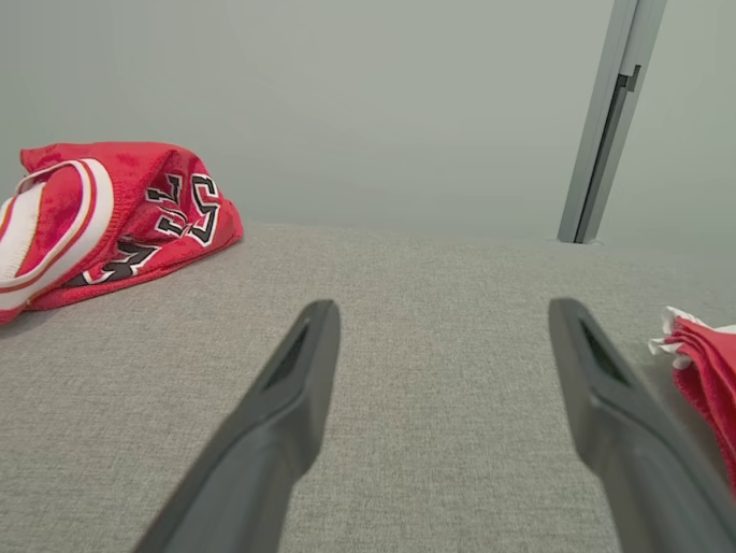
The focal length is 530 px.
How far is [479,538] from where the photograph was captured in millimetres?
213

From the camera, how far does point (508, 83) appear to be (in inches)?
26.26

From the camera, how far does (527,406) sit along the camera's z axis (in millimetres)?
272

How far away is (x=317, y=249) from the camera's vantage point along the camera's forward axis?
0.43m

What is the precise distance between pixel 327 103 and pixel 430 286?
1.328 feet

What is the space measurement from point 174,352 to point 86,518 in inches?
3.88

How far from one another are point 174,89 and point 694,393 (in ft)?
2.21

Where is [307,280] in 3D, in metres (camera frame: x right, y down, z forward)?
(-0.040, 0.003, 0.385)

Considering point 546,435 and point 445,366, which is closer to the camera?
point 546,435

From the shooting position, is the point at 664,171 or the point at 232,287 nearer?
the point at 232,287

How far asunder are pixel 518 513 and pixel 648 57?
0.65 meters

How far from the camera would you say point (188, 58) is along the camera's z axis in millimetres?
681

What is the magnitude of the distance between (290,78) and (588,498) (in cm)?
60.5

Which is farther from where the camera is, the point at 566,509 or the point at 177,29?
the point at 177,29

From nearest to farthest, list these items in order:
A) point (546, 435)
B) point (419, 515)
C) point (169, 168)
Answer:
point (419, 515)
point (546, 435)
point (169, 168)

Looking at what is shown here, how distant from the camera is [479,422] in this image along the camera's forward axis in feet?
0.86

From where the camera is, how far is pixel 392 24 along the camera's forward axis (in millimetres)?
642

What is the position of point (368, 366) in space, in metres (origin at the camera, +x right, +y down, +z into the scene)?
(0.001, 0.049, 0.298)

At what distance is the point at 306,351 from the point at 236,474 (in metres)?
0.03

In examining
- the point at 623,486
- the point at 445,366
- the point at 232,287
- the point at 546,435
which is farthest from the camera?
the point at 232,287

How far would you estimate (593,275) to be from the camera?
16.05 inches

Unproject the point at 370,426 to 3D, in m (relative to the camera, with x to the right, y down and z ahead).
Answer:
(0.002, 0.071, 0.262)

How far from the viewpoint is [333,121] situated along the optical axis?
708 millimetres
